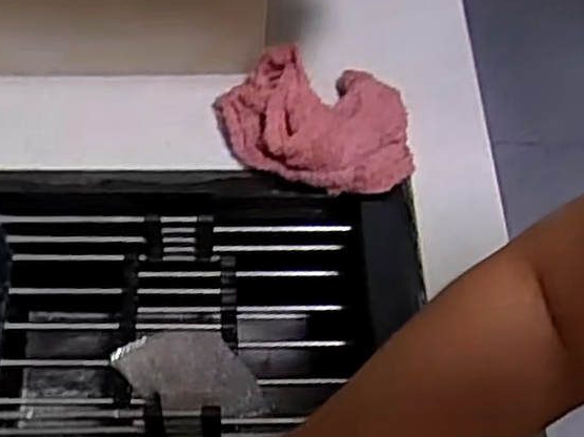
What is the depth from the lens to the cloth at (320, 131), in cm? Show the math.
Opposite edges: (214, 103), (413, 169)
True size parallel to the image plane ~ 17.8 cm
Size in pixels = sqrt((413 - 214)**2 + (169 - 103)**2) = 210 px
Focal length ~ 800 px
Depth = focal length * true size / size in pixels = 800 * 17.8 / 210 = 67.8 cm
